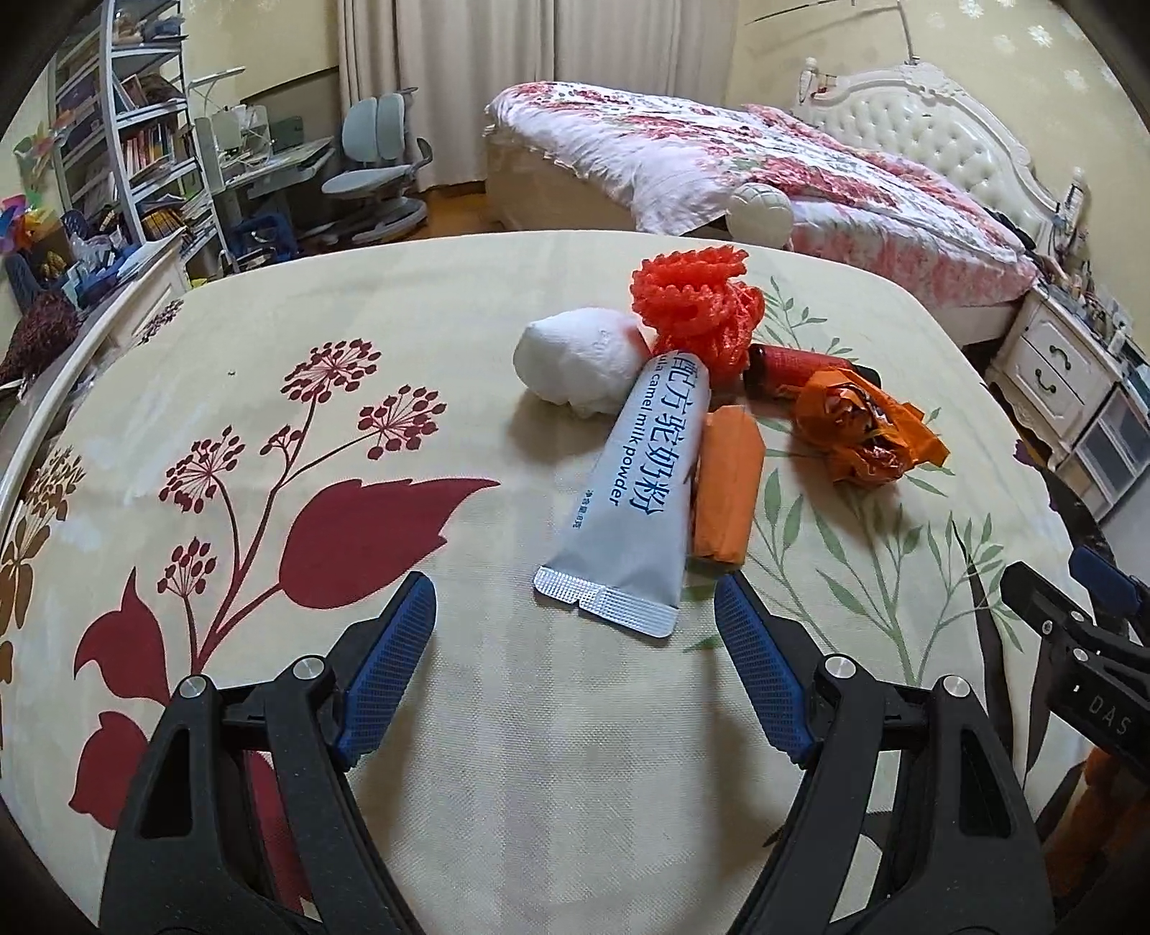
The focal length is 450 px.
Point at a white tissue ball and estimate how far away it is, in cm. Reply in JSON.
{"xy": [575, 355], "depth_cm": 14.9}
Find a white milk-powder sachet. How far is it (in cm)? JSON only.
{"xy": [637, 490], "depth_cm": 13.4}
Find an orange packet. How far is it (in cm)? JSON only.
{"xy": [727, 493], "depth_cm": 13.2}
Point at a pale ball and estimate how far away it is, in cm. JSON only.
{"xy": [757, 213], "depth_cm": 45.8}
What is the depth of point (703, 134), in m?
0.67
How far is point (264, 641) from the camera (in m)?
0.11
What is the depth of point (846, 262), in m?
0.60
